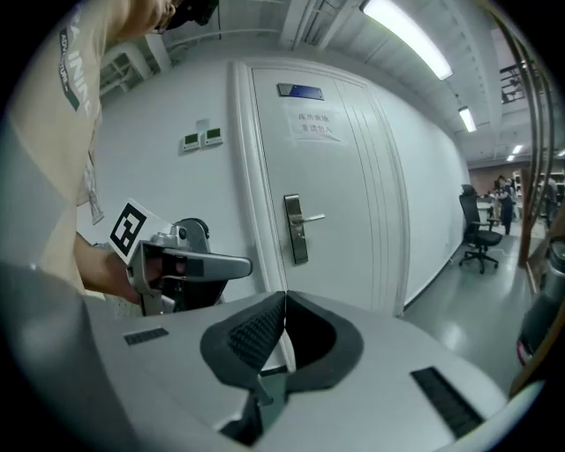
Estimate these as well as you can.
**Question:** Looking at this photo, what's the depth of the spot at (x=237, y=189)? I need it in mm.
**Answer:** 563

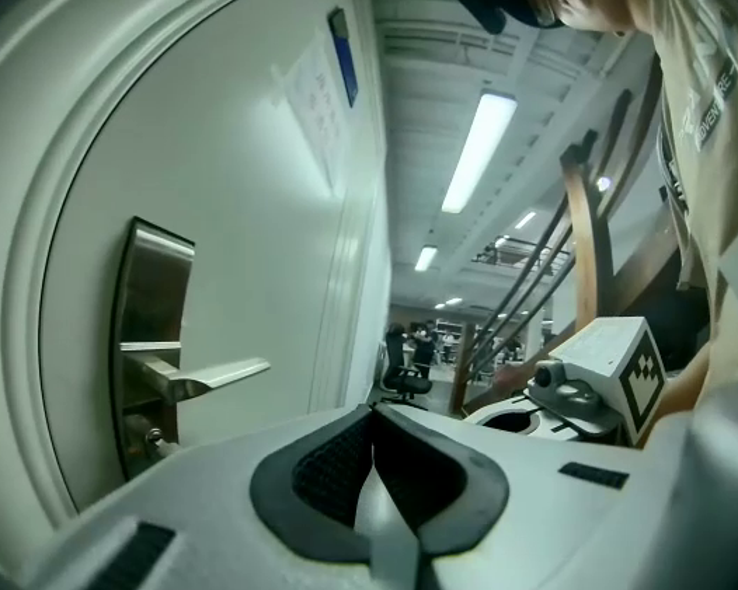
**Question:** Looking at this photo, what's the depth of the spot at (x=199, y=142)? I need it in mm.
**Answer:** 154

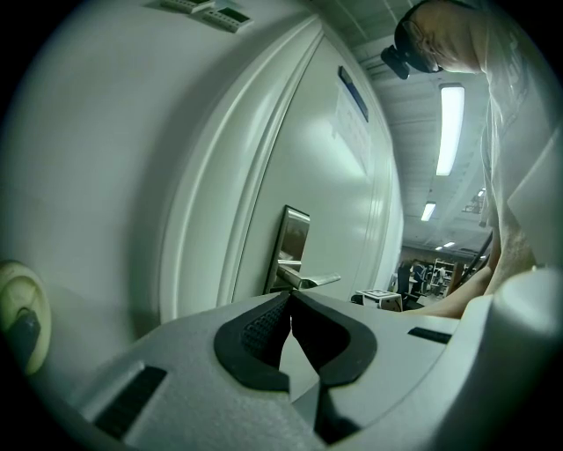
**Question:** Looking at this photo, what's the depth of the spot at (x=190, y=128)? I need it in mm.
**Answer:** 118

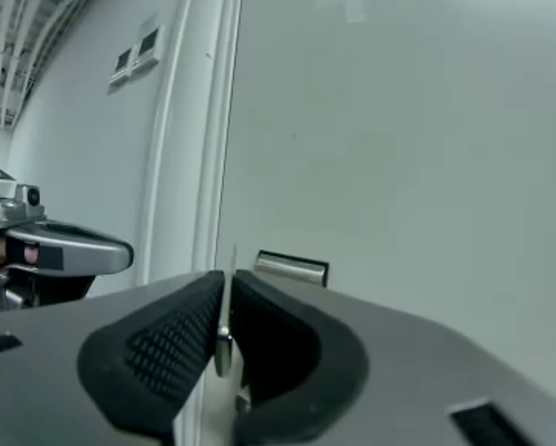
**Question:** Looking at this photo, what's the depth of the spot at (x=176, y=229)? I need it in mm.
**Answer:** 278

